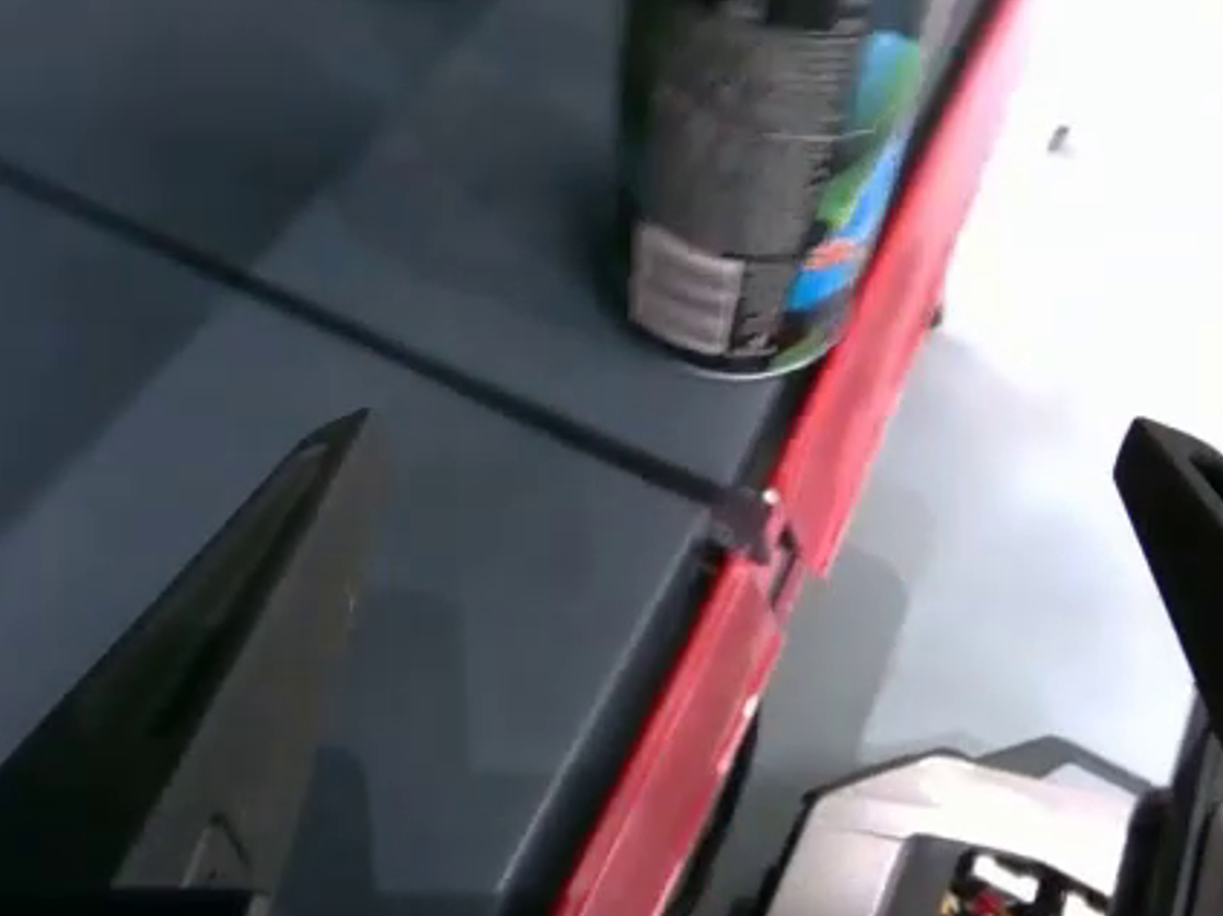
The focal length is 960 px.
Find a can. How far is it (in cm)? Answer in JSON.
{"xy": [782, 41], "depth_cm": 16.9}
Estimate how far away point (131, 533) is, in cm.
20.9
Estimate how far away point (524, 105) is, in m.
0.281
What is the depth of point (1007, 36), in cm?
32.4
